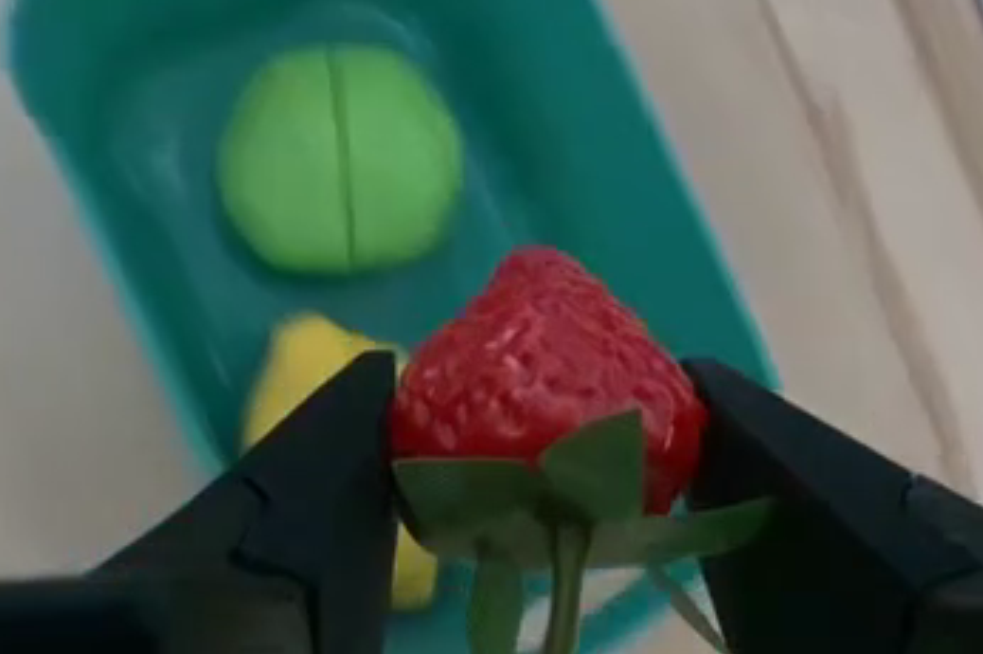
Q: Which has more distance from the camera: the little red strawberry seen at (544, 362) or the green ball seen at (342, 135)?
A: The green ball
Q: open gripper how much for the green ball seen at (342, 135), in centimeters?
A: 4.9cm
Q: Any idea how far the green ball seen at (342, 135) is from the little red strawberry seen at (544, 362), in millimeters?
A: 104mm
